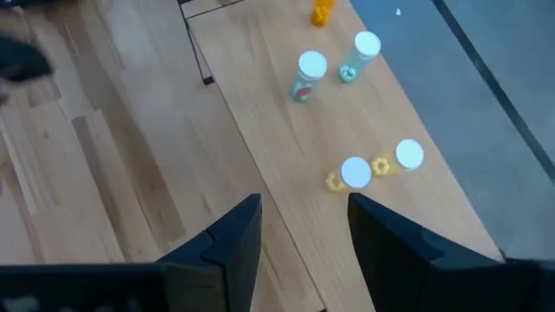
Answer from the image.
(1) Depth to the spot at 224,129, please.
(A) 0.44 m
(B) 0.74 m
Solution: (A)
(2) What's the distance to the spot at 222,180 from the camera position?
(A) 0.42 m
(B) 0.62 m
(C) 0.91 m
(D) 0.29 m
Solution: (A)
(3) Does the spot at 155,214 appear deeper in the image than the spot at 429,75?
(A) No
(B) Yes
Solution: (A)
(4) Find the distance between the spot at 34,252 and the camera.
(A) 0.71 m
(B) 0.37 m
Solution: (B)
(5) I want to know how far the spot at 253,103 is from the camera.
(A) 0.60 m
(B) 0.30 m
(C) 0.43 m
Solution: (B)
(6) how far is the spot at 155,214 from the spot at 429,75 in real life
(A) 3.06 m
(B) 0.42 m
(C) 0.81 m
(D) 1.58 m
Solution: (D)
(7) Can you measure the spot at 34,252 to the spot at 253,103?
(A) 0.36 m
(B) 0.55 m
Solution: (A)
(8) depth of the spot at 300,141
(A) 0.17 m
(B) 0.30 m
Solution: (B)
